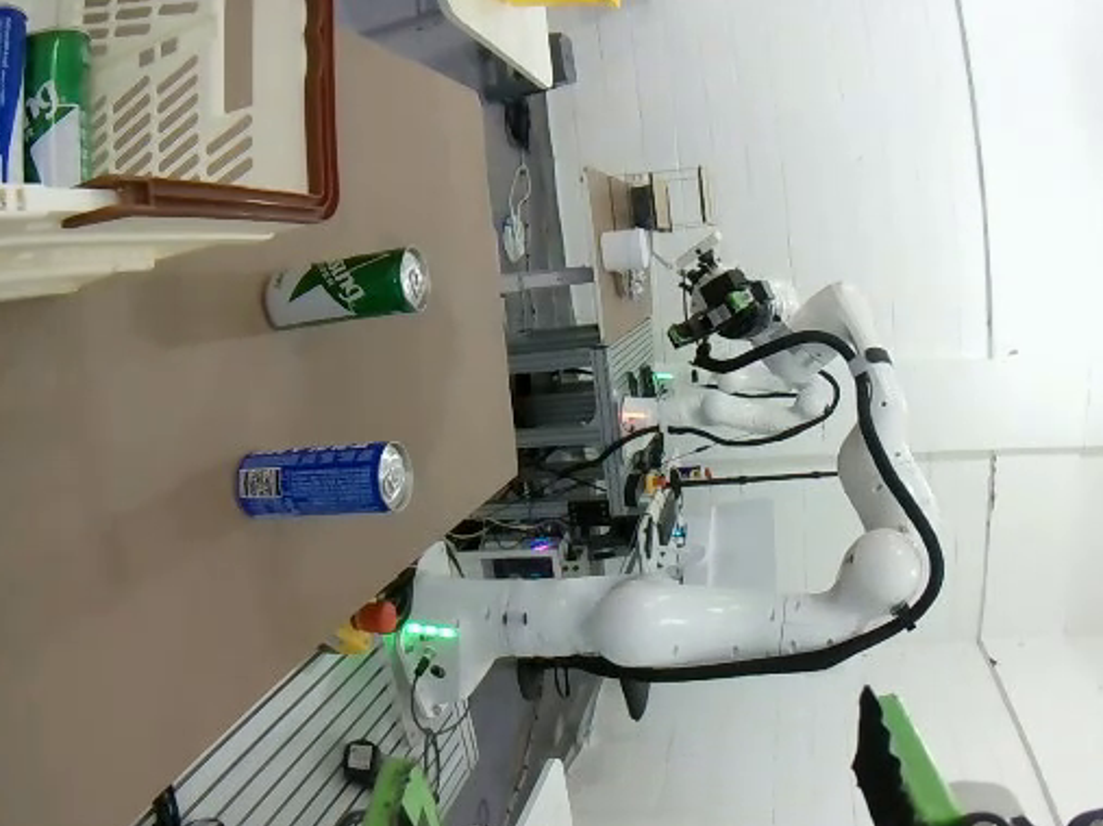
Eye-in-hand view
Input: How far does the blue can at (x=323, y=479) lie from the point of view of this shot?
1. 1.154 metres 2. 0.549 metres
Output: 2
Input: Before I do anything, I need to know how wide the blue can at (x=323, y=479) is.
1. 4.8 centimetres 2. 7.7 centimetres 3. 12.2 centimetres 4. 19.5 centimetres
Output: 1
